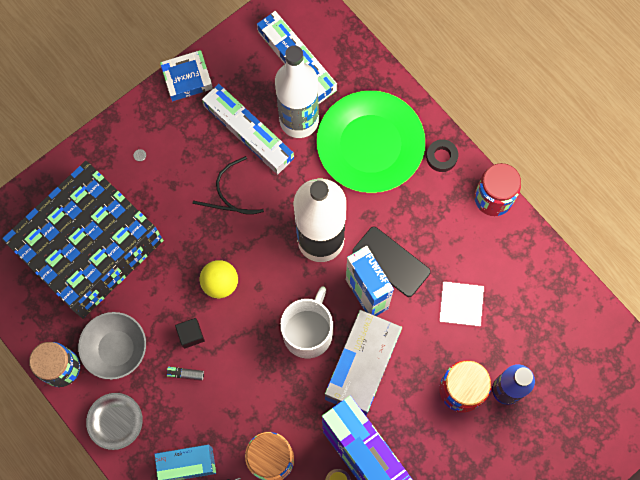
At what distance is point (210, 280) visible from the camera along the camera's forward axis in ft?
6.359

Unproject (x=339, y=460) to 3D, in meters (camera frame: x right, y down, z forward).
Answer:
(0.035, 0.393, 1.920)

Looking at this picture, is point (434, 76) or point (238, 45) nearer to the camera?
point (238, 45)

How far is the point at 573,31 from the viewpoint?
2.943 meters

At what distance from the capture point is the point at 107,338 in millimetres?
1976

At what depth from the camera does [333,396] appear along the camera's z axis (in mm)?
1860

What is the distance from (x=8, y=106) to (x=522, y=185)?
1391 mm

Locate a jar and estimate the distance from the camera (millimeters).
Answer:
(54, 364), 1869 millimeters

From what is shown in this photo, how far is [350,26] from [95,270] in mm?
700

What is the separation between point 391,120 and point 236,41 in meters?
0.348

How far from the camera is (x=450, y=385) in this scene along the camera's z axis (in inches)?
72.92

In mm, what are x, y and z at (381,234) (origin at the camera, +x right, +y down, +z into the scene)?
(115, -10, 2018)

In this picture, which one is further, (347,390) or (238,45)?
(238,45)

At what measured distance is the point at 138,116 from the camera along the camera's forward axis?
209.2 centimetres

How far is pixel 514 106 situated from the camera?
113.71 inches

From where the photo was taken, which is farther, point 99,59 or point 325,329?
point 99,59

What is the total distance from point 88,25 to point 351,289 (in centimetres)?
136.8

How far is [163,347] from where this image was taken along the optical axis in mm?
1975
